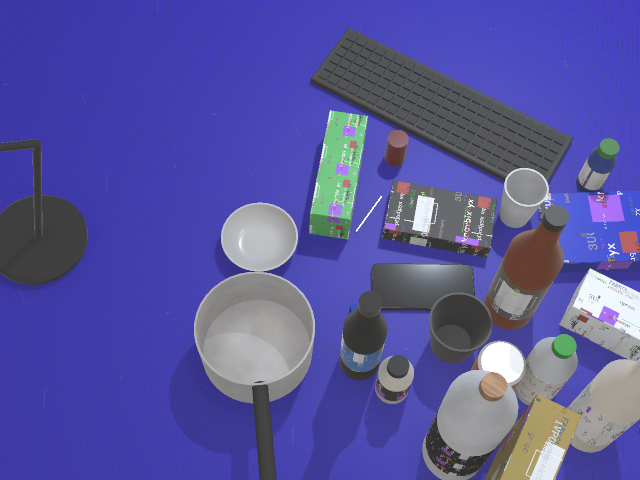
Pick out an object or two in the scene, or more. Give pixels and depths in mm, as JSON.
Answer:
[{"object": "bowl", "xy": [259, 237], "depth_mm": 1490}]

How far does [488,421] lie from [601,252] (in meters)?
0.47

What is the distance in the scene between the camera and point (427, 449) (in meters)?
1.30

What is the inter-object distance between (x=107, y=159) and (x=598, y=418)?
86.0cm

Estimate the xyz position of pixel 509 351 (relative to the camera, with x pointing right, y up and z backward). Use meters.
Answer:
(0.259, -0.152, -1.291)

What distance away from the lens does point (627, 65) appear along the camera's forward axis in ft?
5.45

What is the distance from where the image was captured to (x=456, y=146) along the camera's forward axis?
5.120 ft

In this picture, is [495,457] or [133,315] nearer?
[495,457]

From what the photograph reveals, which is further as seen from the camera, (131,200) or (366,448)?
(131,200)

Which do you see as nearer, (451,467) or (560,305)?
(451,467)

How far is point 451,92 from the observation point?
63.23 inches

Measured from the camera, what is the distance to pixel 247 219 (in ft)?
4.91

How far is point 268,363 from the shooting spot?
139.9 cm

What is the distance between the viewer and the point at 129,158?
5.095ft

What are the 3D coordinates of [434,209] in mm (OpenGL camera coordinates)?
(180, 48, -1485)

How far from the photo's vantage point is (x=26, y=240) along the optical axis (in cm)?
146.3

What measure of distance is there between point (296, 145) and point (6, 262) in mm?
496

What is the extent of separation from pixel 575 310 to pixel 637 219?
21.4 cm
